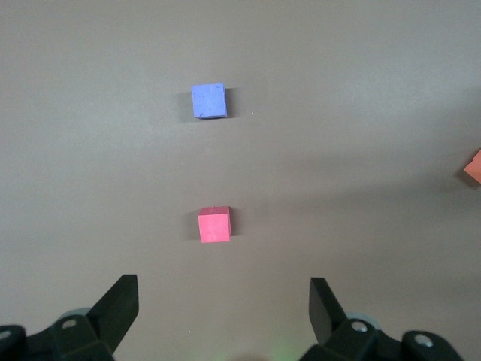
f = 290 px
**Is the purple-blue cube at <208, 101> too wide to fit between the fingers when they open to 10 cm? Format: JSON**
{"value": false}

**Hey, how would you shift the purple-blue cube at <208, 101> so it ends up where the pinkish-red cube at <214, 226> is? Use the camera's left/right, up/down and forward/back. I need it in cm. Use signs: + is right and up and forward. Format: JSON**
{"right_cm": 0.8, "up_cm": -24.0, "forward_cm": 4.0}

